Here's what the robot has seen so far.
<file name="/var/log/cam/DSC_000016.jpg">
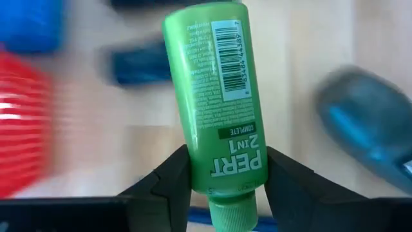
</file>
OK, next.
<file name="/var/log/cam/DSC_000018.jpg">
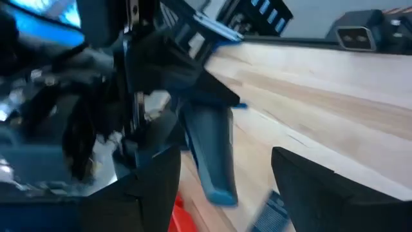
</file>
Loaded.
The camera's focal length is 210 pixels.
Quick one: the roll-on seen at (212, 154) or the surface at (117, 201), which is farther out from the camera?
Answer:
roll-on seen at (212, 154)
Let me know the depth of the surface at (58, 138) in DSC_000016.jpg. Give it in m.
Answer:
0.180
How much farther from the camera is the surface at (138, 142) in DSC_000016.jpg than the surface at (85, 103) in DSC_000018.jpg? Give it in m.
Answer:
0.036
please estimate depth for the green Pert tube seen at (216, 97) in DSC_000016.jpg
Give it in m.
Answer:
0.081
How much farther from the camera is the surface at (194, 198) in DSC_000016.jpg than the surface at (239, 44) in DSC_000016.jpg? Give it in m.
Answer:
0.084
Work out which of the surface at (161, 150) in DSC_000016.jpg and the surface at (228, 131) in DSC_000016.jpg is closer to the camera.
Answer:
surface at (228, 131) in DSC_000016.jpg
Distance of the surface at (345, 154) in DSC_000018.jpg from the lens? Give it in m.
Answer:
0.255
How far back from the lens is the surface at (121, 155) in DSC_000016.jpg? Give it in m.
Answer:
0.174
